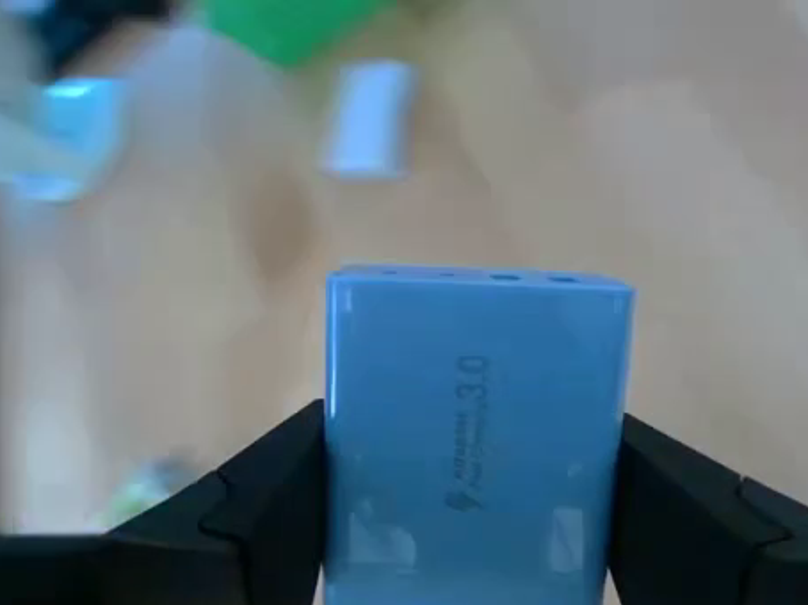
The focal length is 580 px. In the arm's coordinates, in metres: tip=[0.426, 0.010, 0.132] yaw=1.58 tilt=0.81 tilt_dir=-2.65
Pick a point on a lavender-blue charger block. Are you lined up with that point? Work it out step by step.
Lavender-blue charger block: pixel (477, 447)
Spot straight below the gripper: (455, 426)
Error right in the picture ≈ 0.011 m
Error up in the picture ≈ -0.007 m
Picture right, in the arm's axes = (cos(yaw), sin(yaw)) = (cos(1.58), sin(1.58)) = (-0.009, 1.000)
Picture up, in the arm's axes = (-sin(yaw), cos(yaw)) = (-1.000, -0.009)
Move = error right * picture right + error up * picture up = 0.011 * (-0.009, 1.000) + (-0.007) * (-1.000, -0.009) = (0.007, 0.011) m
Target = tip + move = (0.426, 0.010) + (0.007, 0.011) = (0.433, 0.021) m
Length of the move = sqrt(0.007^2 + 0.011^2) = 0.013 m
Lined up (within 0.02 m)? 0.013 < 0.02, so yes
